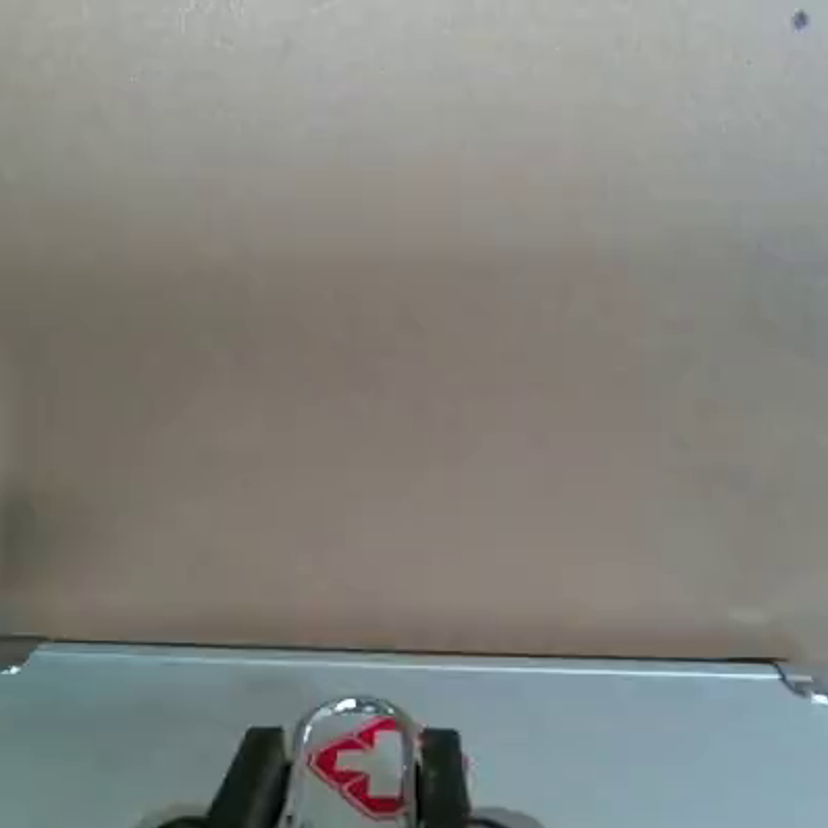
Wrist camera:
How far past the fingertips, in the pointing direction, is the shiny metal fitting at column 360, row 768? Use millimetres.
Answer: 12 millimetres
